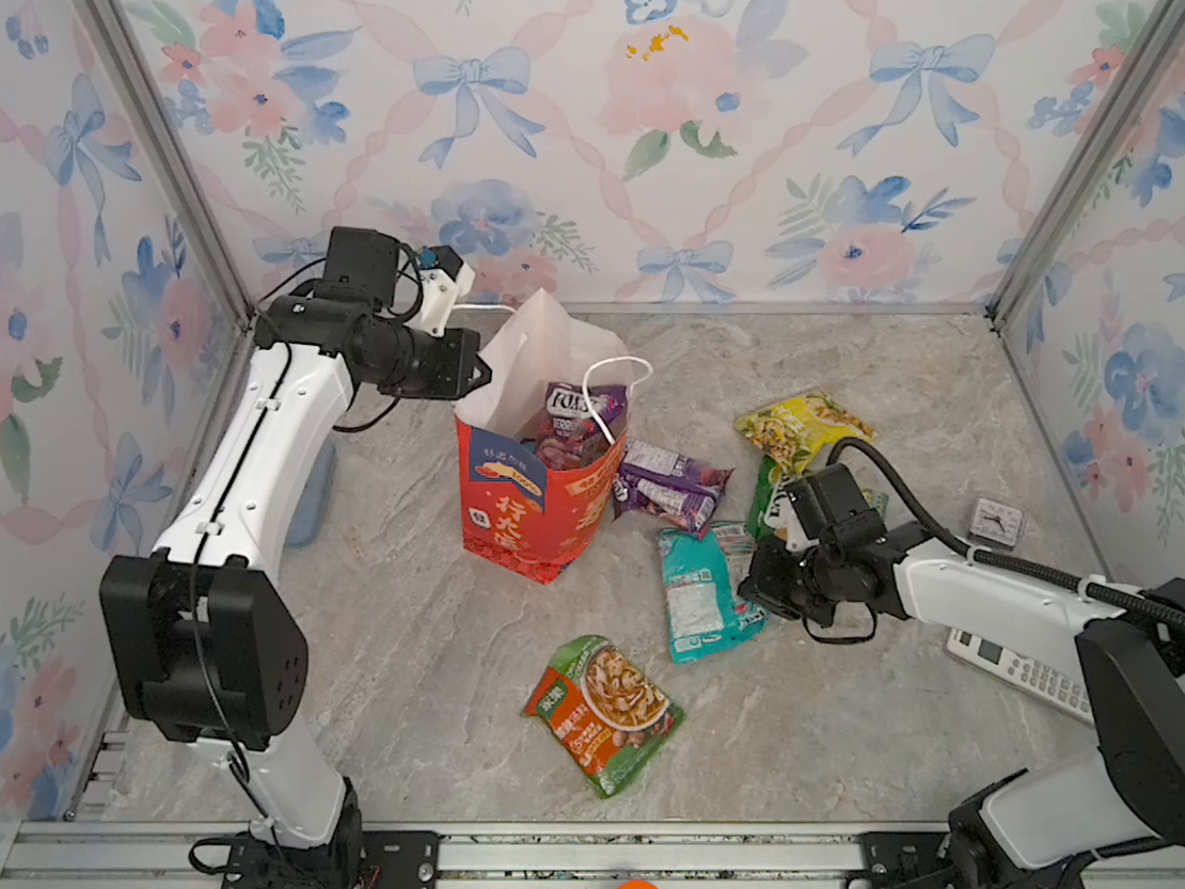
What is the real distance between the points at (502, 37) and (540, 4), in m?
0.061
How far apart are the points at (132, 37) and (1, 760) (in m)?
0.780
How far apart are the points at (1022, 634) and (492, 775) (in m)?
0.526
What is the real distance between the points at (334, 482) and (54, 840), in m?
0.456
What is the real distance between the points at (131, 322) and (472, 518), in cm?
49.8
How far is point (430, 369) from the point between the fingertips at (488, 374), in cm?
11.6
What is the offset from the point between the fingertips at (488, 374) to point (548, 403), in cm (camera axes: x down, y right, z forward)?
3.3, 5.9, 10.5
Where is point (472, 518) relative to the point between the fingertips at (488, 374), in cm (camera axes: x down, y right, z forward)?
16.0, -2.3, 4.9
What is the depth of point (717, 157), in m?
1.074
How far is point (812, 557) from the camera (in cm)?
79.0
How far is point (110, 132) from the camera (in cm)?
93.5
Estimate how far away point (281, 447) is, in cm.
52.0
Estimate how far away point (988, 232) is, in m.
1.162
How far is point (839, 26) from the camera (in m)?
0.933
